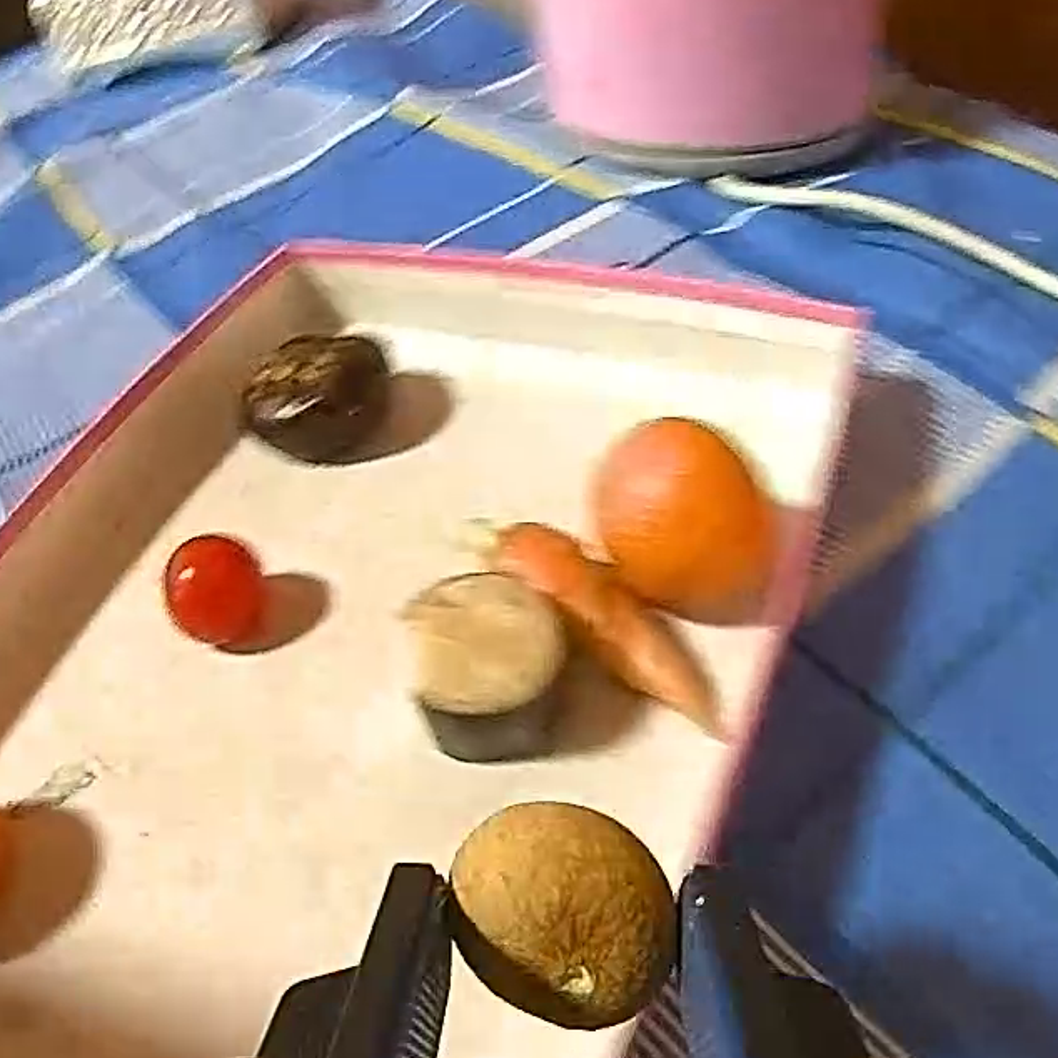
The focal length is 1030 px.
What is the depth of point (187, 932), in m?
0.184
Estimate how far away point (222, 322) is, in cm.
28.5
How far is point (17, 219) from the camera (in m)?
0.439
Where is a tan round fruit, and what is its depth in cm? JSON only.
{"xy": [564, 916], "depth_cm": 10.8}
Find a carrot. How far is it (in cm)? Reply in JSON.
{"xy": [618, 613], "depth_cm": 20.6}
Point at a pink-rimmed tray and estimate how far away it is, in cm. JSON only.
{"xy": [790, 604], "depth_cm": 18.6}
